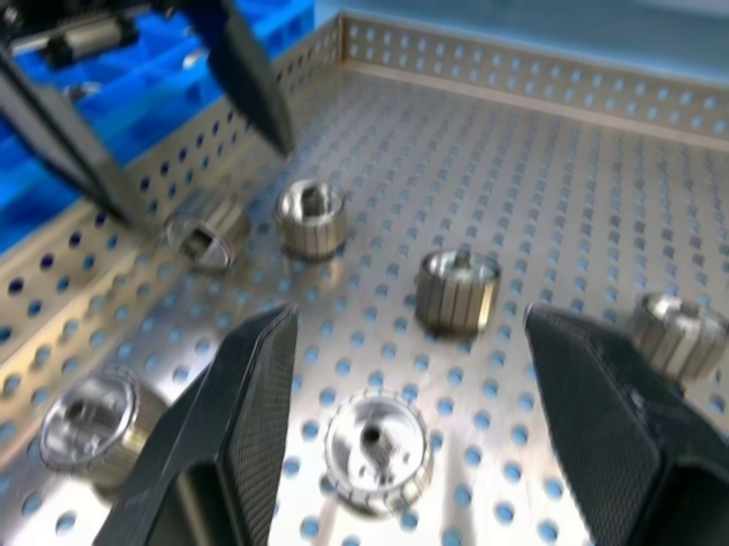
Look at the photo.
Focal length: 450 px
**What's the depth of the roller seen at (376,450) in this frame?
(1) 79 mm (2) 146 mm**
2

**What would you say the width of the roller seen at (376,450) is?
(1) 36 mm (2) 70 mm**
1

